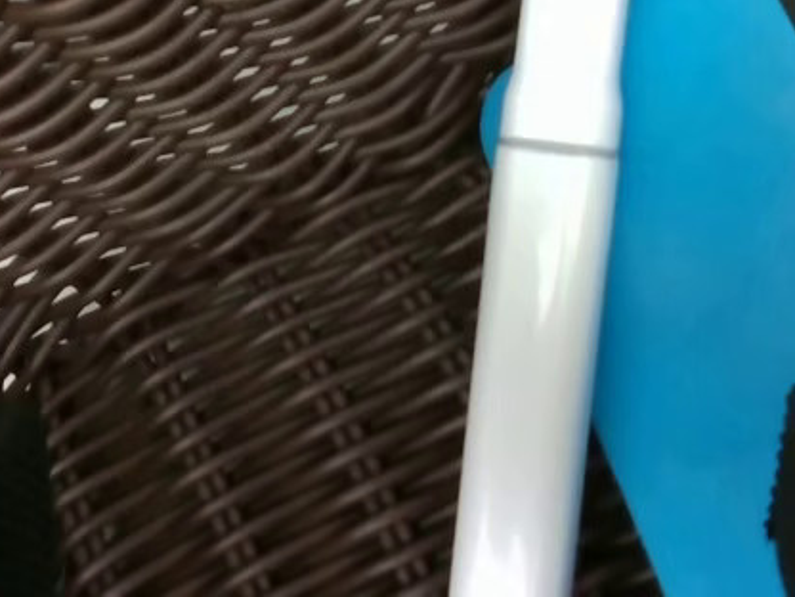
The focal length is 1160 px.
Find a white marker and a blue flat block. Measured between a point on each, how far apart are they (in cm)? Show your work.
White marker: at (553, 255), depth: about 14.8 cm
Blue flat block: at (734, 255), depth: about 14.8 cm
Difference in the image plane: about 2.3 cm
Depth difference = 14.8 - 14.8 = 0.0 cm
Distance = sqrt(difference in the image plane^2 + depth difference^2) = sqrt(2.3^2 + 0.0^2) = 2.3 cm
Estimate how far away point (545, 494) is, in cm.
14.5
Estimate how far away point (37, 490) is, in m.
0.117
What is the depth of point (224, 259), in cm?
20.2
